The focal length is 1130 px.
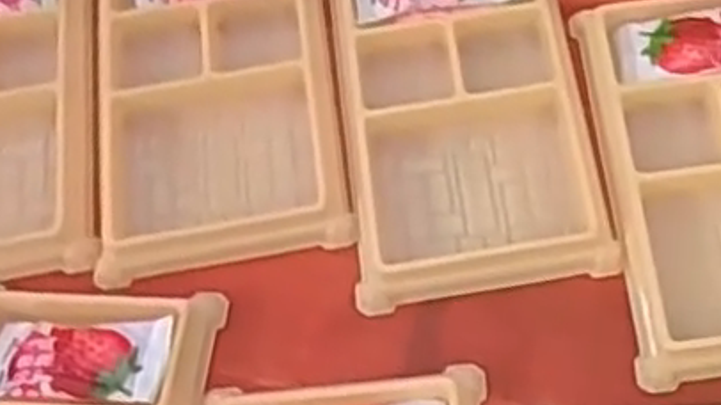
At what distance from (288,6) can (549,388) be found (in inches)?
6.30

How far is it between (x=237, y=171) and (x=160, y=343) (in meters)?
0.066

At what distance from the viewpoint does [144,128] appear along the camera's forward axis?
1.263 feet

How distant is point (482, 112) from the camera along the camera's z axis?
1.206 feet

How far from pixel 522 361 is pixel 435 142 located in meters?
0.079

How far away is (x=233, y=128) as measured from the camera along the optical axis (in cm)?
38.2

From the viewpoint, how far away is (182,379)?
333 millimetres

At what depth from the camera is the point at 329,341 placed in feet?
1.119

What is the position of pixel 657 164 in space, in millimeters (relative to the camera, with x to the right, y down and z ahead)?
(95, -12, 356)

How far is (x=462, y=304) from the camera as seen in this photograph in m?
0.339

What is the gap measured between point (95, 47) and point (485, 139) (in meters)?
0.137

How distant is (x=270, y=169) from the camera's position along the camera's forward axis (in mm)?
372

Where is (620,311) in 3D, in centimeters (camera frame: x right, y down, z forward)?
(7.8, 3.3, 33.3)

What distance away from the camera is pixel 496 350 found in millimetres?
333

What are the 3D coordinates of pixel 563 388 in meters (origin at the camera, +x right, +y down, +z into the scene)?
(0.059, 0.054, 0.325)

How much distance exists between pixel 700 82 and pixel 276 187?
5.53 inches

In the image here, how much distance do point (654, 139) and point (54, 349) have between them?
193 mm

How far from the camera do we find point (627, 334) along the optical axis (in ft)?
1.085
